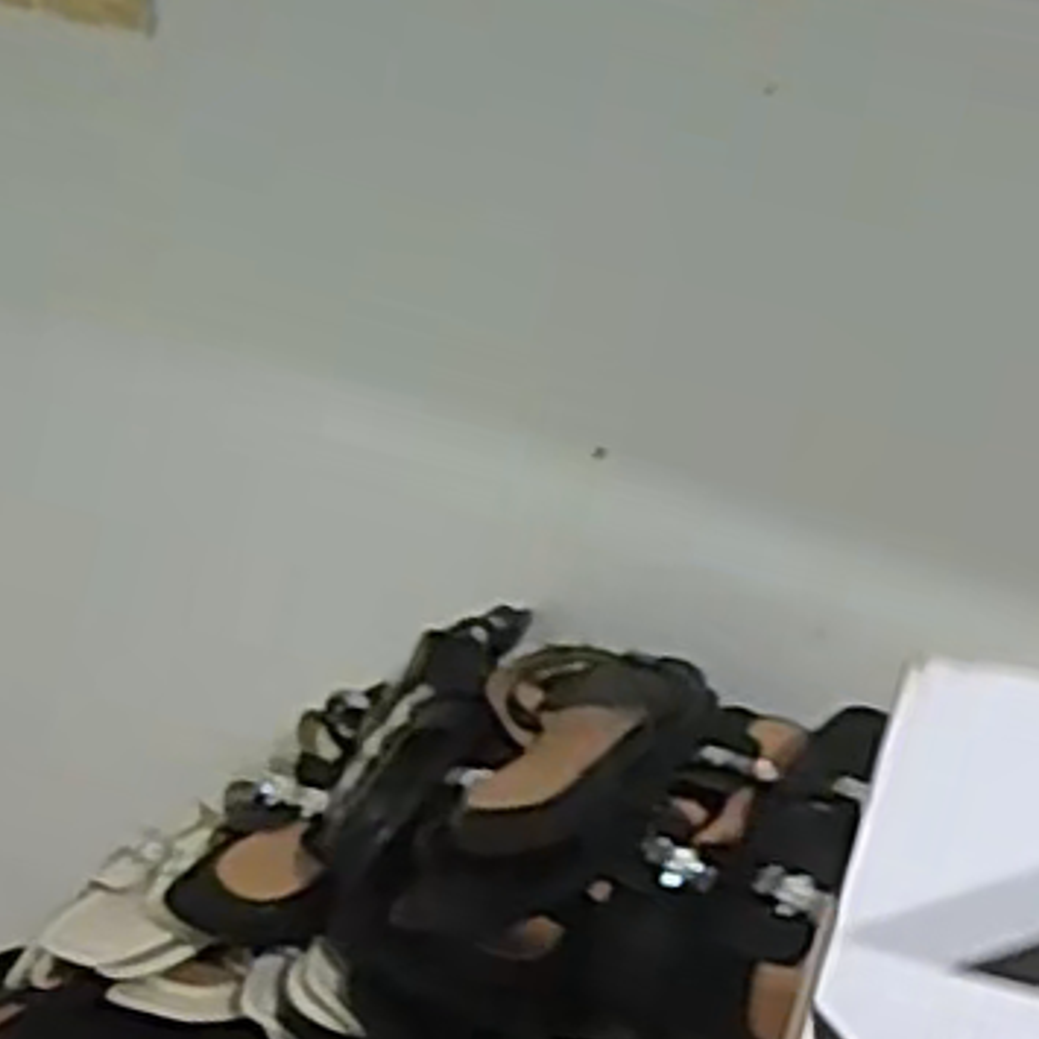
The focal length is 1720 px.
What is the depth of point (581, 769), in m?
0.812
